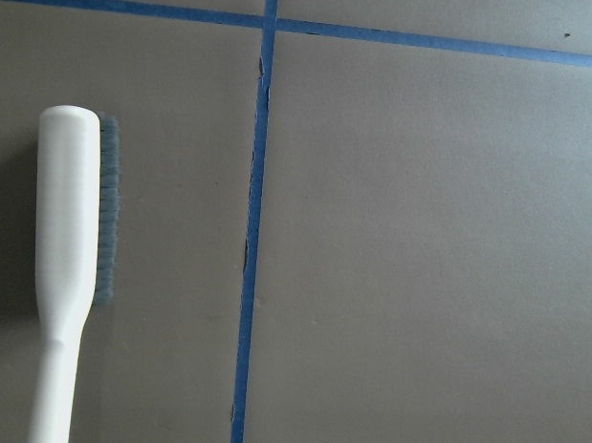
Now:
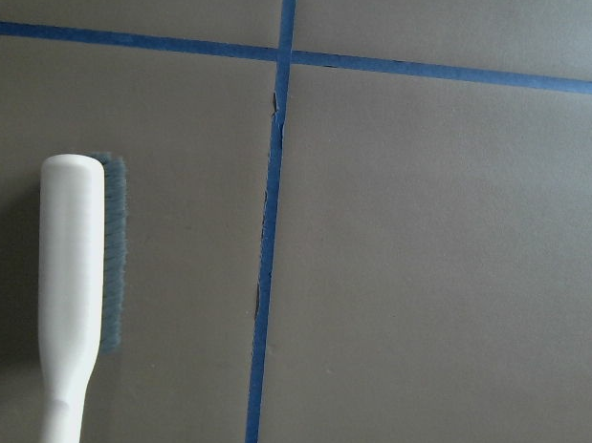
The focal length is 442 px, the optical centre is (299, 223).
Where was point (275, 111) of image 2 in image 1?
[262, 75]
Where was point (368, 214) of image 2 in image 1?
[350, 172]
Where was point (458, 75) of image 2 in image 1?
[431, 44]
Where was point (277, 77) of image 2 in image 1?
[263, 43]
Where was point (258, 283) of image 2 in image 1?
[246, 238]
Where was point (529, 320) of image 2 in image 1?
[500, 272]
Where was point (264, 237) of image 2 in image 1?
[251, 194]
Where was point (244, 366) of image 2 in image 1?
[233, 318]
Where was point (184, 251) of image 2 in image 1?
[174, 208]
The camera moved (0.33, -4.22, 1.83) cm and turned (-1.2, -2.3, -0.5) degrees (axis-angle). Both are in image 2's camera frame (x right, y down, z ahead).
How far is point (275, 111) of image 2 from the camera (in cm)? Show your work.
Same point in image 1: (262, 75)
Lens distortion: small
Without the rotation = (262, 75) rotated by (1.2, 2.3, 0.5) degrees = (281, 65)
Shift in y = 65 - 111 = -46 px
Pixels from centre = 65 - 223 = -158 px
Depth = (focal length * move down - pixels from centre * move ahead) / shift = (442 * (-4.22) - (-158) * 1.83) / (-46) = (-1865.24 - (-289.14)) / (-46) = -1576.1 / (-46) = 34.3 cm
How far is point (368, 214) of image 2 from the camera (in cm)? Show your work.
Same point in image 1: (350, 172)
Lens distortion: small
Without the rotation = (350, 172) rotated by (1.2, 2.3, 0.5) degrees = (369, 163)
Shift in y = 163 - 214 = -51 px
Pixels from centre = 163 - 223 = -60 px
Depth = (focal length * move down - pixels from centre * move ahead) / shift = (442 * (-4.22) - (-60) * 1.83) / (-51) = (-1865.24 - (-109.8)) / (-51) = -1755.44 / (-51) = 34.4 cm
